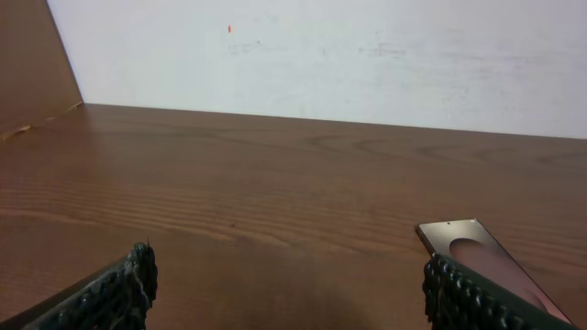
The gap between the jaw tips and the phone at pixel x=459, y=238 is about 12 in.
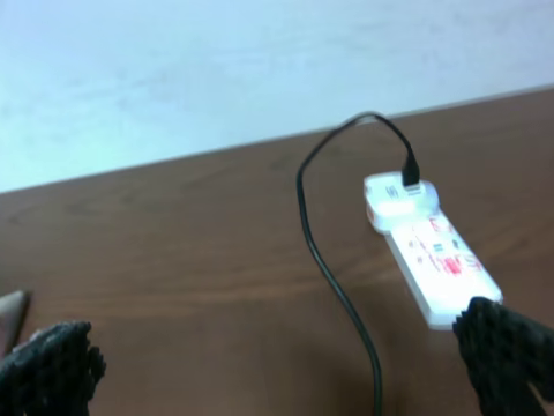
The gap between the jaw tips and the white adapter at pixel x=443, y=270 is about 12 in.
